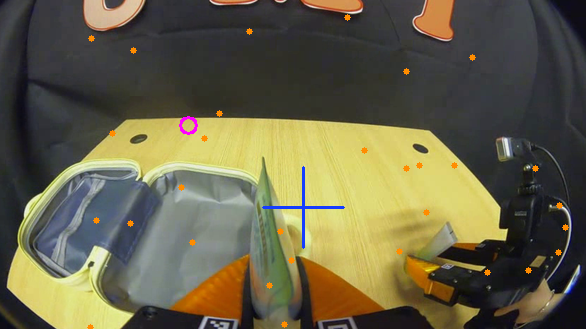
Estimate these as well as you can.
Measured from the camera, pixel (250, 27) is 18.6 inches away.
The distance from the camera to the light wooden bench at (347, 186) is 19.1 inches.
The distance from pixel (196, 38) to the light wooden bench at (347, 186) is 22.7 inches.
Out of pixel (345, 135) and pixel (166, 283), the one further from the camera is pixel (345, 135).
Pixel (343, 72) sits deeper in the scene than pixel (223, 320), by 21.1 inches.
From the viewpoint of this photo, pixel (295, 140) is 24.9 inches away.
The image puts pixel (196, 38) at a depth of 18.7 inches.
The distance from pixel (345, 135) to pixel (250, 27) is 17.7 inches.
